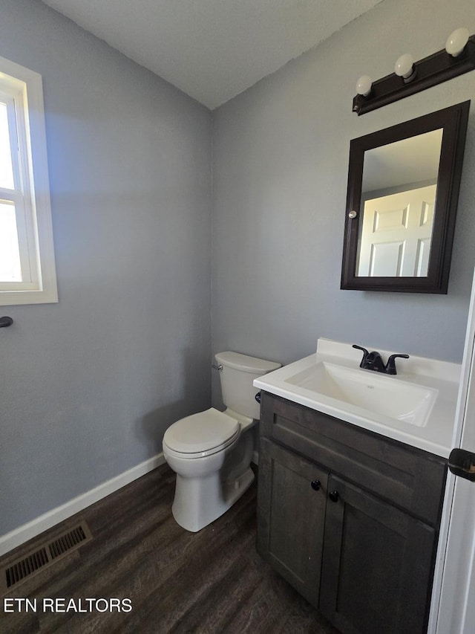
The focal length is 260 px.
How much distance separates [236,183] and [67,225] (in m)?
1.08

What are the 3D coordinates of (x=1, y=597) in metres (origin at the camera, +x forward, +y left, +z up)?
(1.07, 0.98, -1.16)

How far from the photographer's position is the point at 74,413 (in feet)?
4.65

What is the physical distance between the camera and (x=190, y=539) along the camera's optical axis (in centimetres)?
133

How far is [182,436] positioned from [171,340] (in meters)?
0.67

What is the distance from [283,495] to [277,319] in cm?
93

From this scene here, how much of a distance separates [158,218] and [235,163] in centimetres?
66

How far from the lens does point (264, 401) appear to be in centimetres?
107

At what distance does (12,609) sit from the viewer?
104 centimetres

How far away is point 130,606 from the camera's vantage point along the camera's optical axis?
1.05 metres

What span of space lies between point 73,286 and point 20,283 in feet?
0.70

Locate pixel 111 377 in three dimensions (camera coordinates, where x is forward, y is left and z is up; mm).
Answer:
(1544, 750, -358)

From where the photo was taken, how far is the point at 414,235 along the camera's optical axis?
1092 mm

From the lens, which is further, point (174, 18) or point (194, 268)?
point (194, 268)

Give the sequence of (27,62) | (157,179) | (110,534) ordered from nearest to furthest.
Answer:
(27,62) < (110,534) < (157,179)

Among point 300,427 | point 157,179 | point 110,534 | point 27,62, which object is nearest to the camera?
point 300,427

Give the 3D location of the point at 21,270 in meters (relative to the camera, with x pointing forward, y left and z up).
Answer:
(1.24, 1.03, 0.22)

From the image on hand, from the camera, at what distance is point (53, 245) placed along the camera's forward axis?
4.15 feet

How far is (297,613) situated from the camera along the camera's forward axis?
103 centimetres

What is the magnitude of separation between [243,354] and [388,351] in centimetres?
91

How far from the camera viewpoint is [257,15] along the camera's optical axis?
1.20 m

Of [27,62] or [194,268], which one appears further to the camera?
[194,268]

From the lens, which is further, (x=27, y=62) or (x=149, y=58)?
(x=149, y=58)
